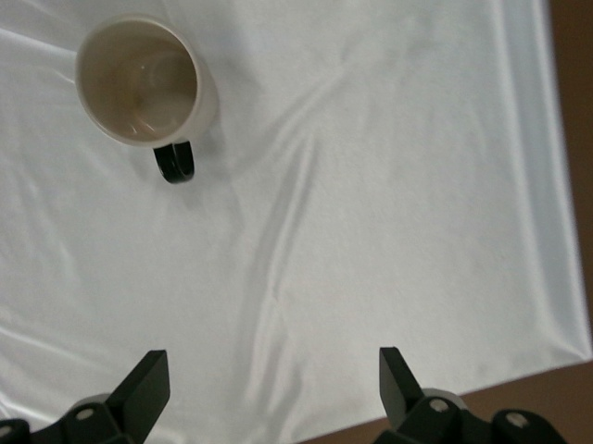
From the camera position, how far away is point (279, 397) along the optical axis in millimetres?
413

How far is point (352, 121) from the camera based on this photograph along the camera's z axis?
35.5cm

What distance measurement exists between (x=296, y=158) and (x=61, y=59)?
238 millimetres

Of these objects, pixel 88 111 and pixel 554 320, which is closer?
pixel 88 111

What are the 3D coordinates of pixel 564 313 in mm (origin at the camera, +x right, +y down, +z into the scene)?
(303, 102, 405)

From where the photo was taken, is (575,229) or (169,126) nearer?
(169,126)

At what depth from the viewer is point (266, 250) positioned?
378 mm

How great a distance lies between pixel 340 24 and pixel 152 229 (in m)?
0.27

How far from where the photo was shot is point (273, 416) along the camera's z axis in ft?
1.37

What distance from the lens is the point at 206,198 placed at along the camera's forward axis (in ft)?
1.20

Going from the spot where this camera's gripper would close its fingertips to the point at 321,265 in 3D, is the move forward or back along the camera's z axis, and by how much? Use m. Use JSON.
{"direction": "forward", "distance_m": 0.220}

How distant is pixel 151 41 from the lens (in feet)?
0.97

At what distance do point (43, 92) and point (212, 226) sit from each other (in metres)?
0.20

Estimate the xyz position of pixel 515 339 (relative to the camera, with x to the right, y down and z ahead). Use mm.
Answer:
(250, 133, 409)

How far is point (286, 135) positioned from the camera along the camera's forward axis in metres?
0.35

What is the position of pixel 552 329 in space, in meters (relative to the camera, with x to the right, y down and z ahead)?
(0.292, 0.122, 0.408)

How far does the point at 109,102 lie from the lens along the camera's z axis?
1.002ft

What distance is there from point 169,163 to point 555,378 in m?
0.49

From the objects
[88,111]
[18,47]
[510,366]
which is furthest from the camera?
[510,366]

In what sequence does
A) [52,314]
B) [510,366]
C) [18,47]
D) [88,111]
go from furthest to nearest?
[510,366] → [52,314] → [18,47] → [88,111]

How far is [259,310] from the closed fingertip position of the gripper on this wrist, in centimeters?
23.2

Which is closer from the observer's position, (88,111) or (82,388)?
(88,111)

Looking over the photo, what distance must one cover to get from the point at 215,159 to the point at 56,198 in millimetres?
165

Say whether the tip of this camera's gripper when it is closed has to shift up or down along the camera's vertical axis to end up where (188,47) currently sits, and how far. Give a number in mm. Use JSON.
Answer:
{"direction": "up", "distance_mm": 196}

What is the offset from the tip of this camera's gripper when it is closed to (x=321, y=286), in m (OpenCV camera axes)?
(0.035, 0.008, 0.225)

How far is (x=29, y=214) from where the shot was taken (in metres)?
0.36

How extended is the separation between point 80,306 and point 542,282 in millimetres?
508
